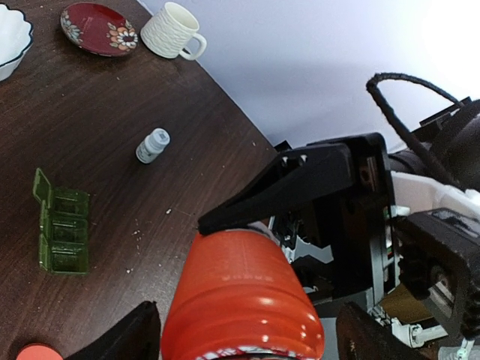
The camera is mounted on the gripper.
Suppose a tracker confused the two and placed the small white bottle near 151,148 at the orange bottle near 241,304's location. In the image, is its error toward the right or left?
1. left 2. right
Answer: 2. right
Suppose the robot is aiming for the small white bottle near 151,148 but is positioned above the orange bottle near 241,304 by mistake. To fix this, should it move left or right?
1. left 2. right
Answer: 1. left
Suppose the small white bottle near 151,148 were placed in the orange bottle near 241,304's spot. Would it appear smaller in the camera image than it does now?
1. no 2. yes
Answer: 1. no
